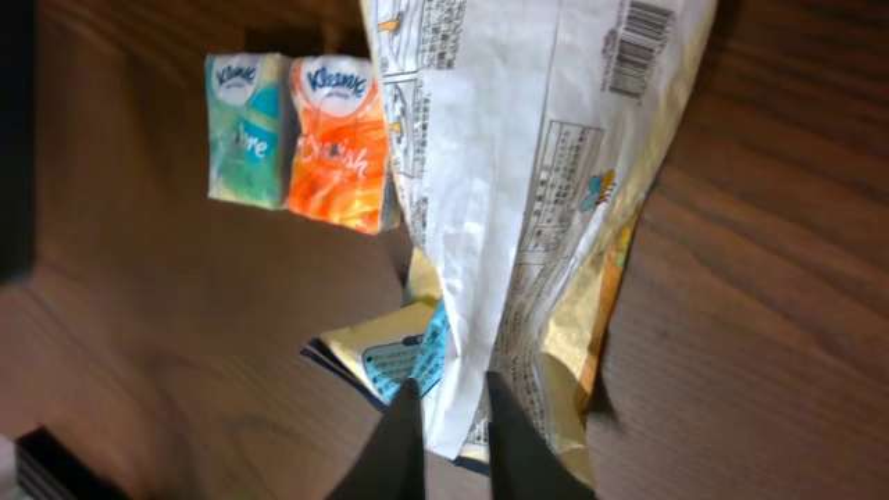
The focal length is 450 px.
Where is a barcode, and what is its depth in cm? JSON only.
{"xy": [646, 22], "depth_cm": 12.6}
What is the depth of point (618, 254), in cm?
17.9
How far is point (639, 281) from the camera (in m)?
0.184
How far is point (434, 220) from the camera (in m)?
0.139
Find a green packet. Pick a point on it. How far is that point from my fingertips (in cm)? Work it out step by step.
Where the fingertips would meet: at (439, 413), depth ≈ 9.5 cm
Green packet: at (252, 113), depth ≈ 21.1 cm
Forward = object depth - fingertip depth = 21.1 - 9.5 = 11.6 cm
Right of the fingertips ≈ -8.8 cm
Down from the fingertips ≈ -9.8 cm
Distance = sqrt(forward^2 + right^2 + down^2) = sqrt(11.6^2 + (-8.8)^2 + (-9.8)^2) = 17.6 cm
